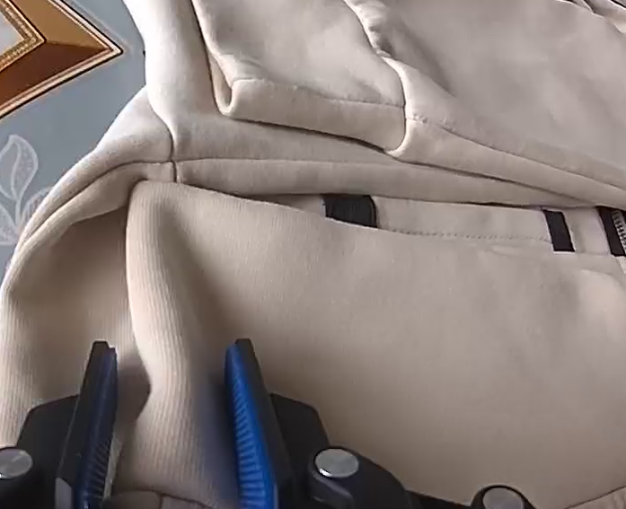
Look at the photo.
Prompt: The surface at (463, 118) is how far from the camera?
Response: approximately 0.19 m

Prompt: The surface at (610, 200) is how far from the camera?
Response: approximately 0.23 m

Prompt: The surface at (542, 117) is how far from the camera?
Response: approximately 0.25 m

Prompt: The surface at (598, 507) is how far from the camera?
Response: approximately 0.16 m

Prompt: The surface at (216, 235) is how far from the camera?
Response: approximately 0.14 m

